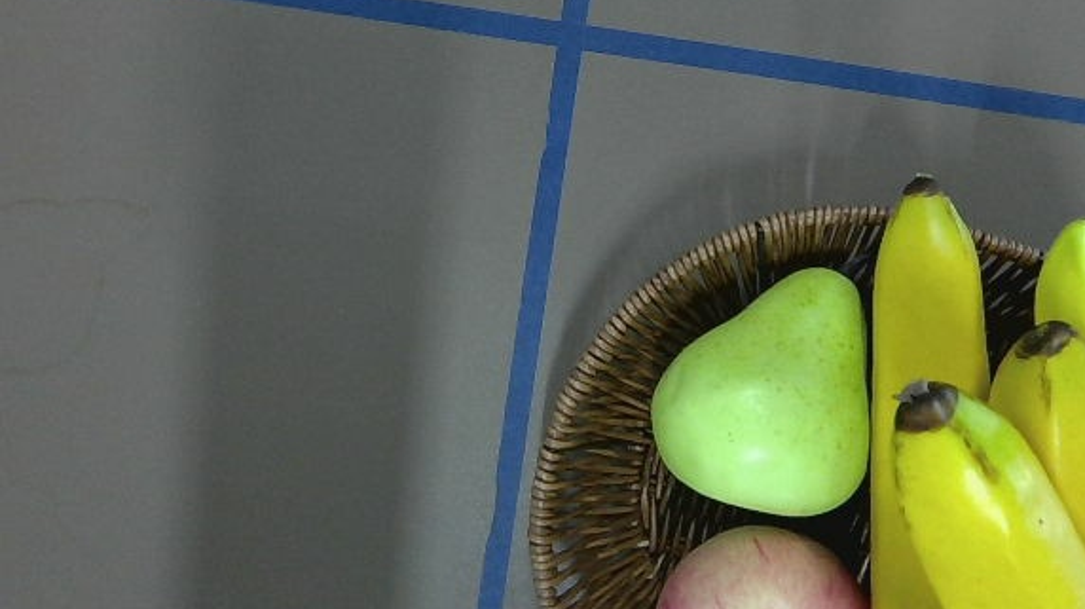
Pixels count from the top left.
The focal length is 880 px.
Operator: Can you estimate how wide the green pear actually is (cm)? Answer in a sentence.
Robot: The width across the green pear works out to 7.2 cm.
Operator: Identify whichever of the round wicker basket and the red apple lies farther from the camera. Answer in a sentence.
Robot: Of the round wicker basket and the red apple, the one with the larger depth is the round wicker basket.
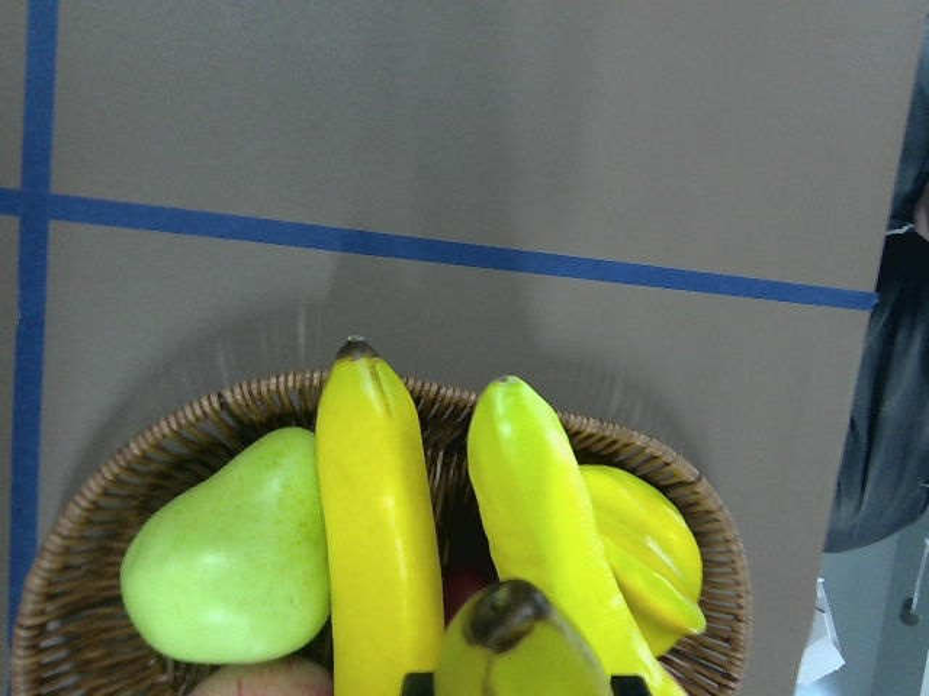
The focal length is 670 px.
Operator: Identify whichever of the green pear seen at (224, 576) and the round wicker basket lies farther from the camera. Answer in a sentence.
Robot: Of the green pear seen at (224, 576) and the round wicker basket, the one with the larger depth is the round wicker basket.
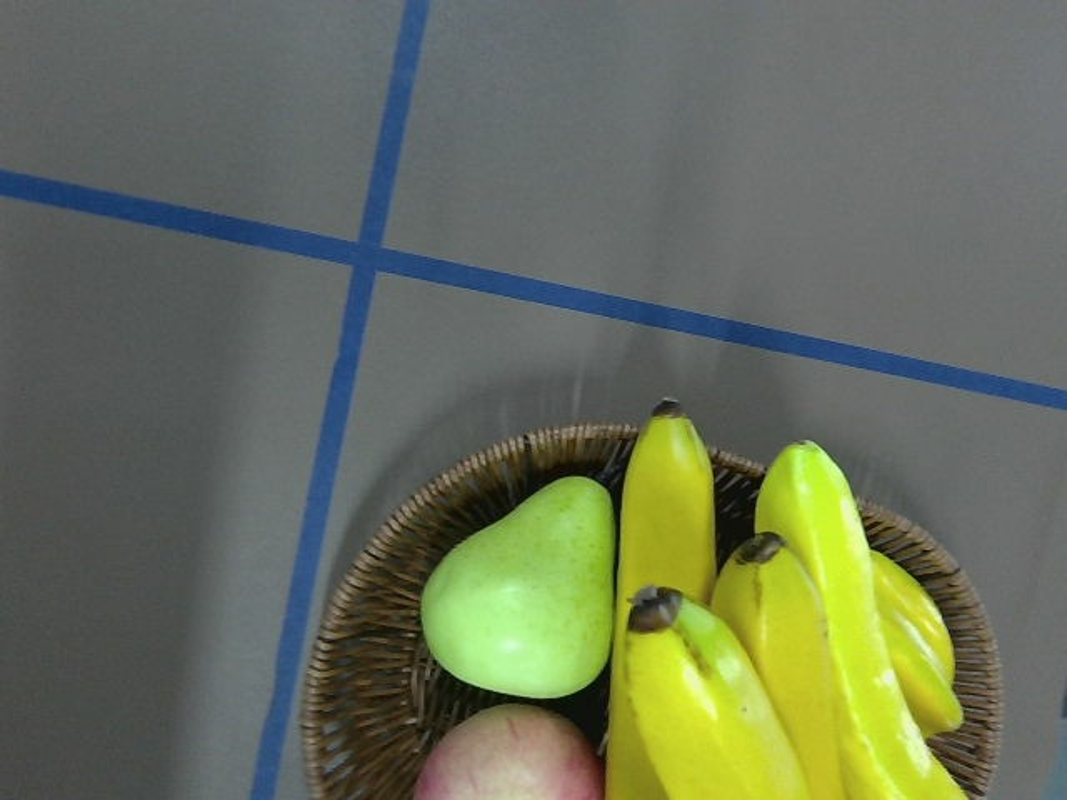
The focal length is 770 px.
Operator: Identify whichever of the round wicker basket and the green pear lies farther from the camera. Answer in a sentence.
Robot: Of the round wicker basket and the green pear, the one with the larger depth is the round wicker basket.
